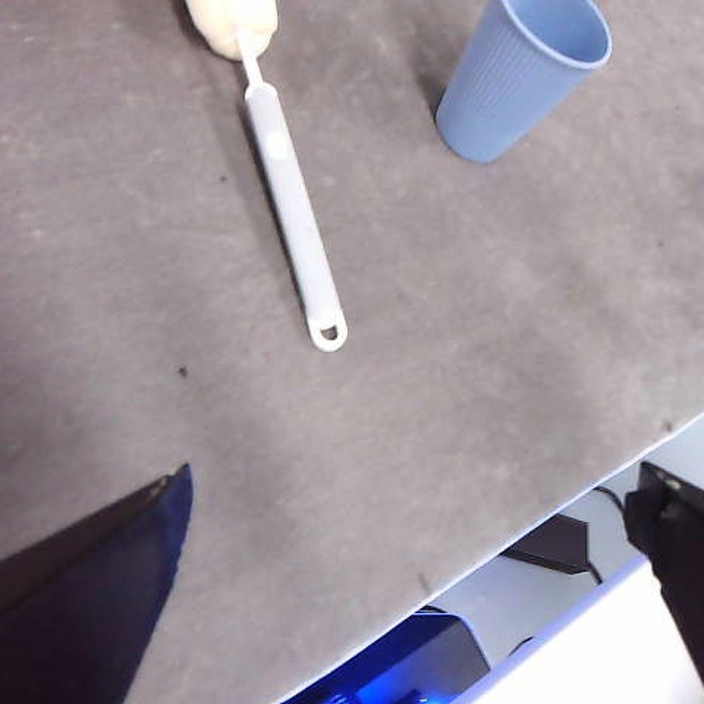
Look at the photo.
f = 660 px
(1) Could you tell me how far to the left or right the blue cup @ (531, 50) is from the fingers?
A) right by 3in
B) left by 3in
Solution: A
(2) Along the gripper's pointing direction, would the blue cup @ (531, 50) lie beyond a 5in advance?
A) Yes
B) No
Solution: A
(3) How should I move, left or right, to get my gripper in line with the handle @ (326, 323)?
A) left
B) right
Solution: A
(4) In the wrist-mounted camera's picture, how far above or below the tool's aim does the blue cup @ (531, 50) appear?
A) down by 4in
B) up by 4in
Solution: B
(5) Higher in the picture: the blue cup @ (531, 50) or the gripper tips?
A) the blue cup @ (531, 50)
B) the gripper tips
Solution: A
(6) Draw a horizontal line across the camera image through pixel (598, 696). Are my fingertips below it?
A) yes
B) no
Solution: B
